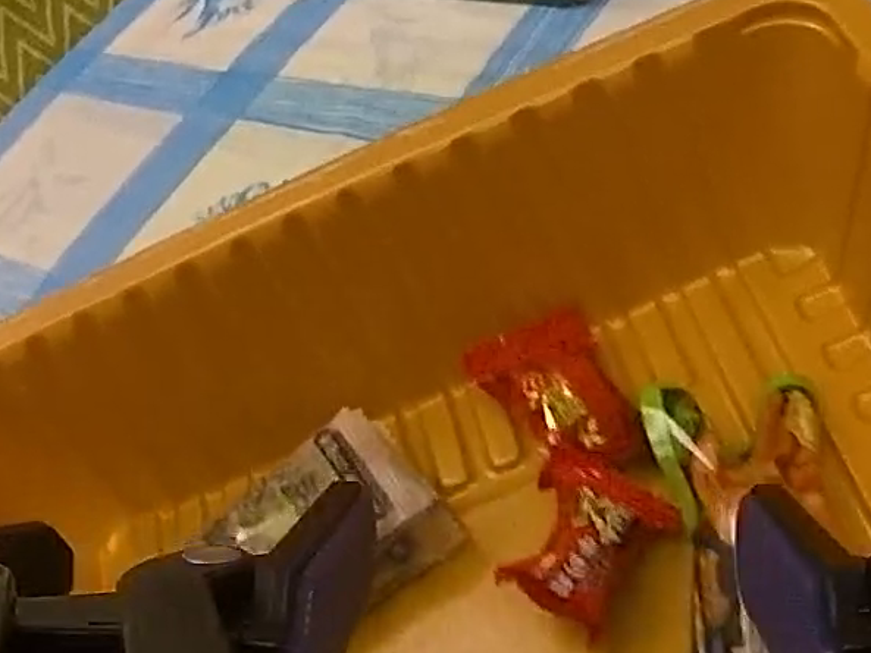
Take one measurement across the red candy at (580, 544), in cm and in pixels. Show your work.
True size ≈ 3.4 cm
Edge pixels: (541, 606), (624, 476)
Size in the image = √((624 − 541)² + (606 − 476)²) = 154 px
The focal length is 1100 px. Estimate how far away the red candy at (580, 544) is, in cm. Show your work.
Depth = focal length × true size ÷ size in the image = 1100 × 3.4 ÷ 154 = 24.3 cm
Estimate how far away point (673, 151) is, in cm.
26.5
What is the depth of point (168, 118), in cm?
42.0
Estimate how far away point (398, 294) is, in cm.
27.0
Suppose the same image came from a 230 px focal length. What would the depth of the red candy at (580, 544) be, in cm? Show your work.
Depth = focal length × true size ÷ size in the image = 230 × 3.4 ÷ 154 = 5.1 cm
